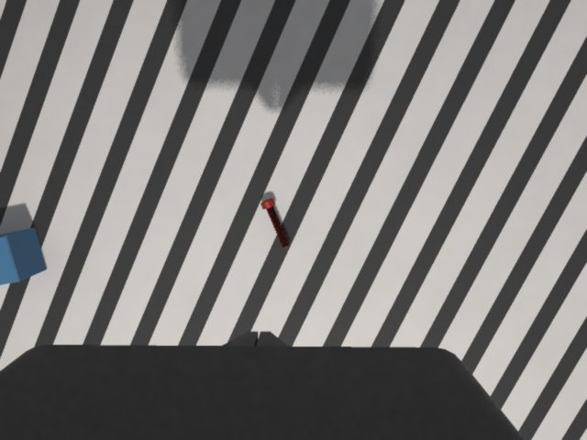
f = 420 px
Operator: The bolt within 30 centimetres of the fingers' ends? (yes/no)
Robot: yes
Operator: How far must the fingertips go to be at the spot at (377,50)?
Robot: approximately 20.2 centimetres
Operator: how much the gripper must go left-right, up-down and front-back for touching the spot at (497,80)?
Robot: right by 14.2 centimetres, then up by 10.6 centimetres, then forward by 14.2 centimetres
Operator: The gripper must shift which way to line up with the cube, left or right?
Robot: left
Operator: depth from camera for the cube
Robot: approximately 26.8 centimetres
